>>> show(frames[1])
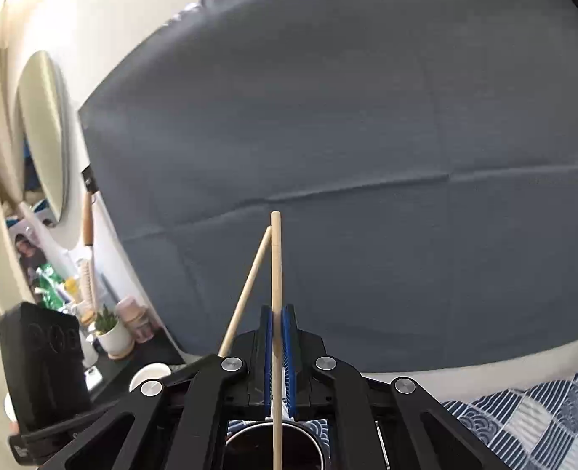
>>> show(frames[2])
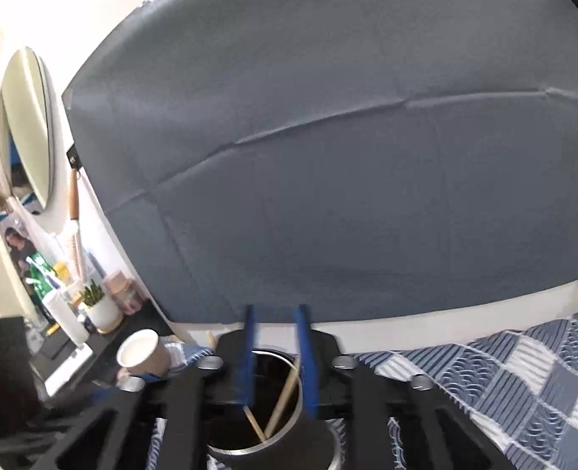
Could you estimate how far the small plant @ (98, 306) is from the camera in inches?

17.6 in.

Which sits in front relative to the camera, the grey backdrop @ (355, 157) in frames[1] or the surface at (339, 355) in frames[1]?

The grey backdrop @ (355, 157) in frames[1].

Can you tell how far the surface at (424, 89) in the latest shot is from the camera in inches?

8.7 in.

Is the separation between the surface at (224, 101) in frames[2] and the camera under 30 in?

Yes.

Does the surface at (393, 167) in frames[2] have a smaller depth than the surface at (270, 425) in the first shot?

No.

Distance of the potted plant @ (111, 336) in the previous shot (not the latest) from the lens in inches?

17.5 in.

